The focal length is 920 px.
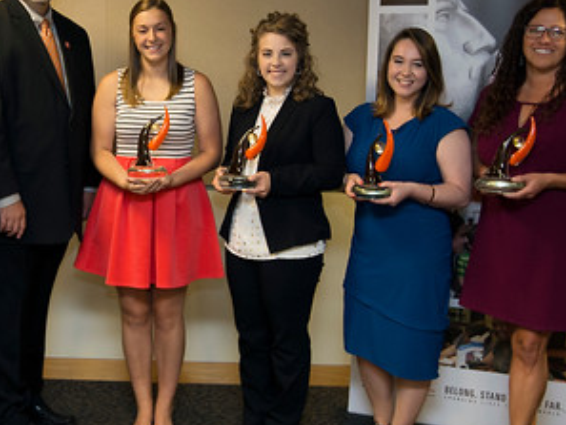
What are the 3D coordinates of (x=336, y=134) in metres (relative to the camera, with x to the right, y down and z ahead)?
(0.19, -0.29, 3.55)

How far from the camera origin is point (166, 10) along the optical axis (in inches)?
136

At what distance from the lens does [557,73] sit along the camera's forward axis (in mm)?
3332

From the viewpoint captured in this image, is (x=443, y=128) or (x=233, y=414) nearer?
(x=443, y=128)

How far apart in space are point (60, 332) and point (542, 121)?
254 cm

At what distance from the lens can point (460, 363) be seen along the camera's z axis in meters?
4.00

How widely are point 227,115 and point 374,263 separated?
1.31 metres

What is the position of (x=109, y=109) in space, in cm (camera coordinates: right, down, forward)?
(-67, -40, 352)

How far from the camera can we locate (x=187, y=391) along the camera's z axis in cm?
450

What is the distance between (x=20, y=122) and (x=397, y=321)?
5.22ft

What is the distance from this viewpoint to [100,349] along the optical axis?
461 centimetres

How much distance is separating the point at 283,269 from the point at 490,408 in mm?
1117

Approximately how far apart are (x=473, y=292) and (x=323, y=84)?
4.84 ft

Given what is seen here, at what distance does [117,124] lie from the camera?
3.53 m

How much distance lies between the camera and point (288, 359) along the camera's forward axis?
3634 mm

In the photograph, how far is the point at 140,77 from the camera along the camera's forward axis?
358 centimetres

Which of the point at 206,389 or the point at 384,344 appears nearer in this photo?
the point at 384,344

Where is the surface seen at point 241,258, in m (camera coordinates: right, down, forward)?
(-0.17, 0.18, 3.59)

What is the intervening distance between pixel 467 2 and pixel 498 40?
193 mm

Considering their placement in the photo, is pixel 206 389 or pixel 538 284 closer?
pixel 538 284

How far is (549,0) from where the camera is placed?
3.31 m
